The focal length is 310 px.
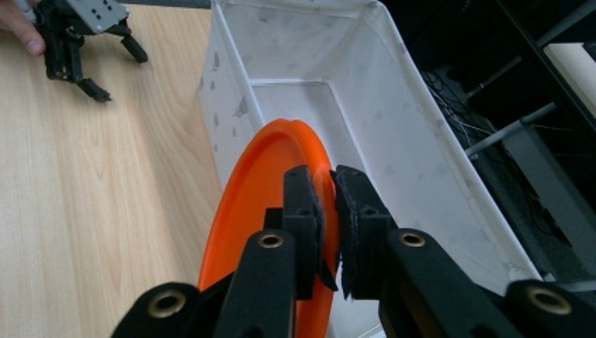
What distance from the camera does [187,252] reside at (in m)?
0.400

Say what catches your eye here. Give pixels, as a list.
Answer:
- plate [260, 190]

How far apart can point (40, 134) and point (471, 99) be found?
2230 millimetres

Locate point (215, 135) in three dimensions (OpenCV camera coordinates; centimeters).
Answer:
(-11.6, -4.7, 43.4)

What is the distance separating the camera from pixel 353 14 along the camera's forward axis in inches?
19.20

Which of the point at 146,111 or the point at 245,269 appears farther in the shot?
the point at 146,111

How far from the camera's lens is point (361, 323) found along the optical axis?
1.455 ft

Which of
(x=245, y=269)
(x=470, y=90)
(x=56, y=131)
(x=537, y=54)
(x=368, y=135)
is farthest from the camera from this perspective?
(x=470, y=90)

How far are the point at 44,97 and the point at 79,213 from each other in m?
0.175

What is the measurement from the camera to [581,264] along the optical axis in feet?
5.524

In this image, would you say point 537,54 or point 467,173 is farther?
point 537,54

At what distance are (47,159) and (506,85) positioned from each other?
216.4 centimetres

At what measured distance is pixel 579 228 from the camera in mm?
1359

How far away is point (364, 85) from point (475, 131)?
5.666ft

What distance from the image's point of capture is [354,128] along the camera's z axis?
0.590 metres

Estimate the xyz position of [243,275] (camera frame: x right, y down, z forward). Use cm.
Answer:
(-1.1, 2.2, 6.2)

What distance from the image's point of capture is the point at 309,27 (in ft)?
1.579

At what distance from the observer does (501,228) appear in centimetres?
38.2
